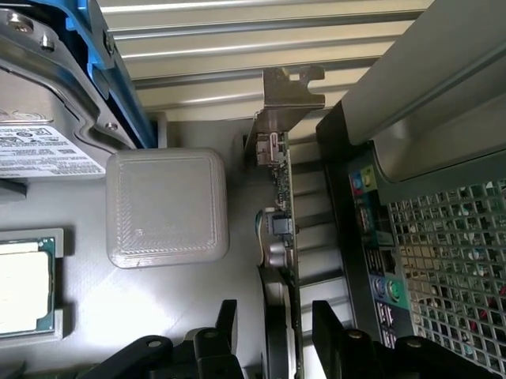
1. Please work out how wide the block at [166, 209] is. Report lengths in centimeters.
2.8
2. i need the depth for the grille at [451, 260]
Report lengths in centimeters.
13.7
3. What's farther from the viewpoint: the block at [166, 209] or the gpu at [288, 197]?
gpu
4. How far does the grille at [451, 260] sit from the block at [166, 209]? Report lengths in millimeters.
129
